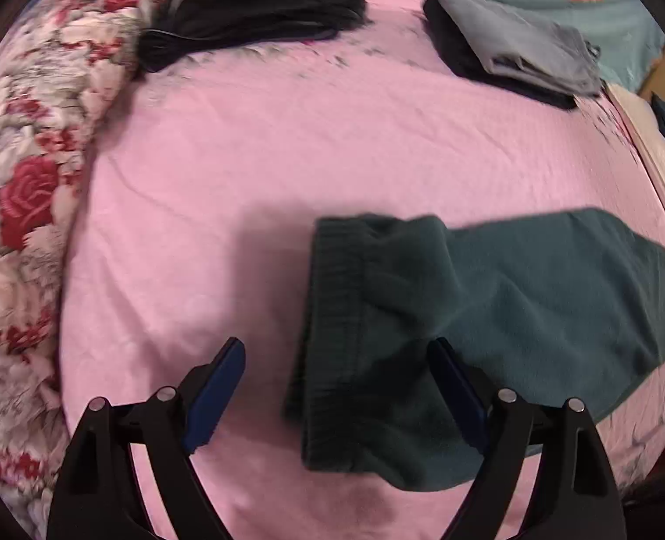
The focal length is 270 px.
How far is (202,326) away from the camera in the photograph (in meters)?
0.126

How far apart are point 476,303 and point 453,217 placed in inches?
2.38

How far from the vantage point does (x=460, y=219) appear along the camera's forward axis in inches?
6.00

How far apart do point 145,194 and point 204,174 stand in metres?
0.048

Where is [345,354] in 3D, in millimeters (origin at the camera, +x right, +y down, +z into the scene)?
(5, 32, 99)

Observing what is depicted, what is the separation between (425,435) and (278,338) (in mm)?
84

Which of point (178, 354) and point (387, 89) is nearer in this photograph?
point (178, 354)

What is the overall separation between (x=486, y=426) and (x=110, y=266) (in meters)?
0.211

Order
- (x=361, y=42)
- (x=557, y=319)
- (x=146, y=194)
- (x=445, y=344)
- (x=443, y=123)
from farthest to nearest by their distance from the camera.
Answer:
(x=361, y=42) > (x=443, y=123) > (x=146, y=194) > (x=557, y=319) > (x=445, y=344)

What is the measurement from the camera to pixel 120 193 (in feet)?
0.496

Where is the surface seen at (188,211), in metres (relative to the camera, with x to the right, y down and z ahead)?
(-0.090, -0.037, 0.148)

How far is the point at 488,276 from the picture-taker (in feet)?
0.401

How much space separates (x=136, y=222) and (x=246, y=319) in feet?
0.351

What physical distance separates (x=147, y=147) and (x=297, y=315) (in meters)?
0.188

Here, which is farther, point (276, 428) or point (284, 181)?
point (284, 181)

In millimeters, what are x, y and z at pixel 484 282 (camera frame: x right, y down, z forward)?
(77, 6, 121)

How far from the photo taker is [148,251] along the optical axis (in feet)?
0.451

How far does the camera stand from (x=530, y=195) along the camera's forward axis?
16.3 centimetres

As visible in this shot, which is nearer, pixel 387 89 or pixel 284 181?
pixel 284 181

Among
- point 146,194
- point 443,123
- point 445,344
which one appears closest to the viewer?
point 445,344

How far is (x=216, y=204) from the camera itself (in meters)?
0.149

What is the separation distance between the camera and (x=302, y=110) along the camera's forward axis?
0.586ft

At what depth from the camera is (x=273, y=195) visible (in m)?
0.153
